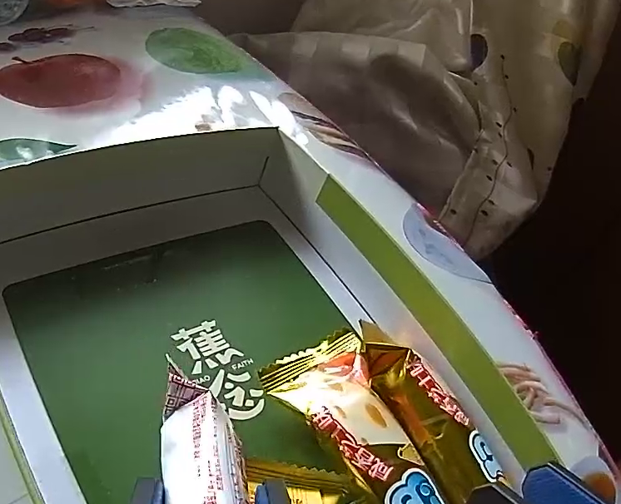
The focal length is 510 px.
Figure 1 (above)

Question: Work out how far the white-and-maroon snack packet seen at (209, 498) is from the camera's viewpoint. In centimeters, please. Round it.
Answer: 10 cm

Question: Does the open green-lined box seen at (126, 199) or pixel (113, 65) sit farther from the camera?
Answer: pixel (113, 65)

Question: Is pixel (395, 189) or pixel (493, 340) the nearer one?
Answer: pixel (493, 340)

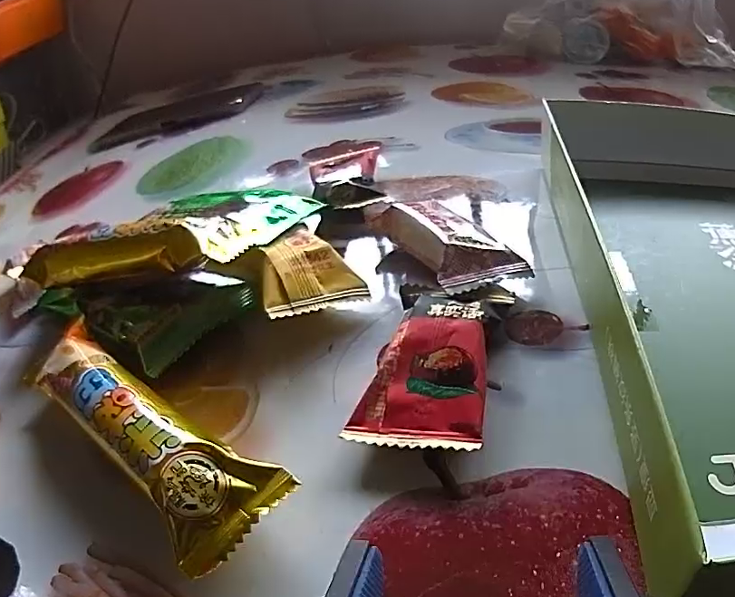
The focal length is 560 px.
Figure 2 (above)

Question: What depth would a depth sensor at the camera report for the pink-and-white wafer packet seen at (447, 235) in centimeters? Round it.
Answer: 20 cm

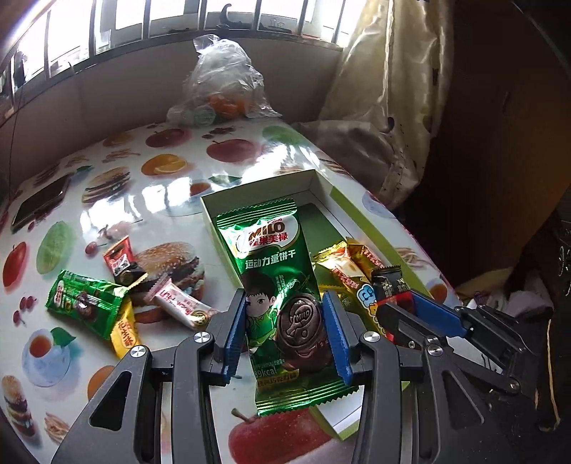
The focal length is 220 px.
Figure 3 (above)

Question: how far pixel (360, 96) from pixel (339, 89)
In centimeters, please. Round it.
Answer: 7 cm

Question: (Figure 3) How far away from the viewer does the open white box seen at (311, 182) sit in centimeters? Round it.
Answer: 28 cm

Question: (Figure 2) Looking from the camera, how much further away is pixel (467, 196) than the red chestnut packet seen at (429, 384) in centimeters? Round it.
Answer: 11 cm

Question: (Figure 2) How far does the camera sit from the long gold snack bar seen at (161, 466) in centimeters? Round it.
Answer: 13 cm

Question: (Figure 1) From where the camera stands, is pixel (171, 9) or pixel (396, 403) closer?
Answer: pixel (396, 403)

